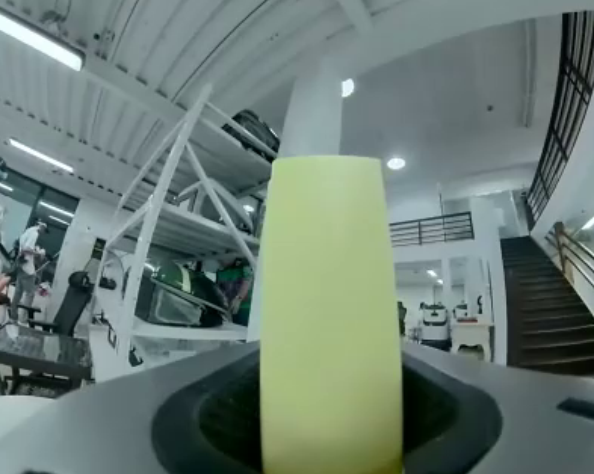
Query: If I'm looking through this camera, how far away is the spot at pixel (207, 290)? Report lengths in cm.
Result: ~93.9 cm
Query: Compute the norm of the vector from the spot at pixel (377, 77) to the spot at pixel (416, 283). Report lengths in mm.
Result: ~5506 mm
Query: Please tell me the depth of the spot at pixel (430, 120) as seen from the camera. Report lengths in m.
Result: ~4.843 m
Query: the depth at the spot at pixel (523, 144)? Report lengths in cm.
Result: ~413.2 cm
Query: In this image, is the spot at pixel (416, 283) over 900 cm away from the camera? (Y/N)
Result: N
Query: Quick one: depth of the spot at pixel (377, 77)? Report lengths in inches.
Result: ~163.4 in
